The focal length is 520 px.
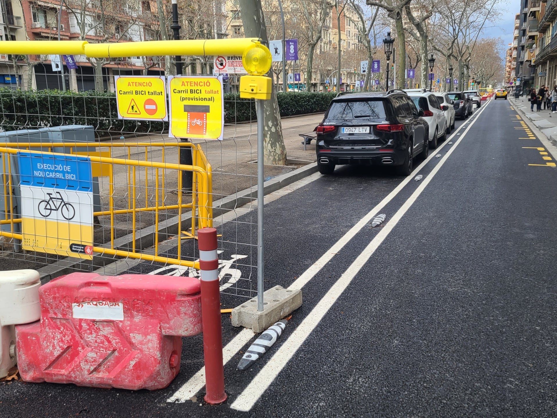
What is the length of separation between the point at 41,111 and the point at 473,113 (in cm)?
3656

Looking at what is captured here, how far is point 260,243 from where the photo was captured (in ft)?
12.0

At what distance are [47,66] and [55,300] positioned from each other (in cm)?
4076

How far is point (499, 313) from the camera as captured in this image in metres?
4.10

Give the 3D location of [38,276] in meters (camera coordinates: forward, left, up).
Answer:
(3.23, 1.49, -0.42)

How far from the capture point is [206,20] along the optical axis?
40.0m

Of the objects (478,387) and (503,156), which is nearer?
(478,387)

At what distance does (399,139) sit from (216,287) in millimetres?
8027

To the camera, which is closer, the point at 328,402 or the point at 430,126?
the point at 328,402

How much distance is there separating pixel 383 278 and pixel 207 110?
2.37 meters

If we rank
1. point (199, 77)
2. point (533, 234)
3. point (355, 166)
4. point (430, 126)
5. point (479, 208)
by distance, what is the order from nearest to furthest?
1. point (199, 77)
2. point (533, 234)
3. point (479, 208)
4. point (355, 166)
5. point (430, 126)

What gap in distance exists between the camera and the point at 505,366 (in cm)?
332

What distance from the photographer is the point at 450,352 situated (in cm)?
348

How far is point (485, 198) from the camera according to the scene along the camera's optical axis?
8536 mm

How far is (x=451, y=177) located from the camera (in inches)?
420

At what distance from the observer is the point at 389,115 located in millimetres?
10120

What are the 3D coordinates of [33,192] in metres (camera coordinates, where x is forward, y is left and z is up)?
(4.42, 2.10, 0.14)

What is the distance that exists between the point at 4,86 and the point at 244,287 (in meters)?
3.26

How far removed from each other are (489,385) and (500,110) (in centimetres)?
4464

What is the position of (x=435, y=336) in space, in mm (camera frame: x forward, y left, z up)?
(3722, -1123, -910)

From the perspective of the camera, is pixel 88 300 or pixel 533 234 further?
pixel 533 234

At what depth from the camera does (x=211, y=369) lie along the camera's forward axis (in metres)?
2.91

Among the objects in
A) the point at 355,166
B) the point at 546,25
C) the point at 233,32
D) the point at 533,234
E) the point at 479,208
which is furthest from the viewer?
the point at 233,32
